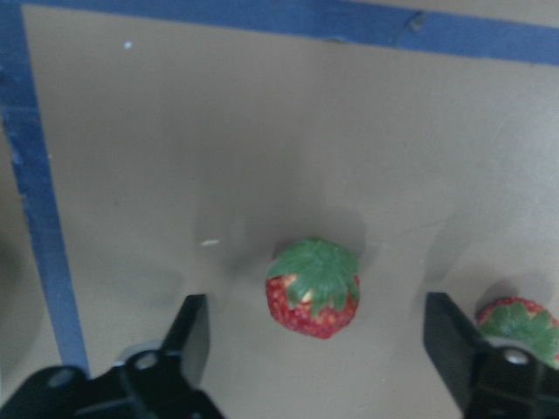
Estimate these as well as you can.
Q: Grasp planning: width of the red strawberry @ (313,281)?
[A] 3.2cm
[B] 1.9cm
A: A
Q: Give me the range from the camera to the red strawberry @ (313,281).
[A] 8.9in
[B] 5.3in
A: B
